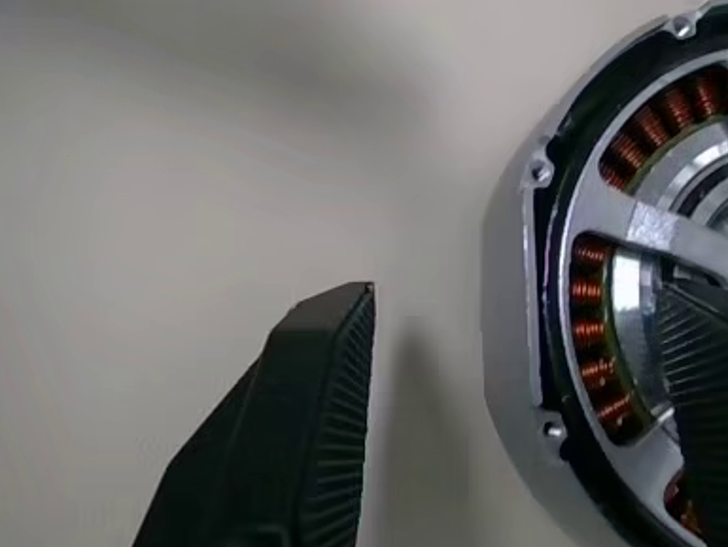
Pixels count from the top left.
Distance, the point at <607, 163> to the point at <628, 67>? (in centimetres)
1.7 cm
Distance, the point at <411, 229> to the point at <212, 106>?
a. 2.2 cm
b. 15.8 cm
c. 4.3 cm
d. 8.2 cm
c.
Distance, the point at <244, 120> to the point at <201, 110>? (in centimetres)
0.8 cm
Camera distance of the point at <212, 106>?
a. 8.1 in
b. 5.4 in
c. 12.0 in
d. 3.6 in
b.
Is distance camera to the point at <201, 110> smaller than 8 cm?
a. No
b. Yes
a.
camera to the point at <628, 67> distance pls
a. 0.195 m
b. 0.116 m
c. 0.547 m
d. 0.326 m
b.
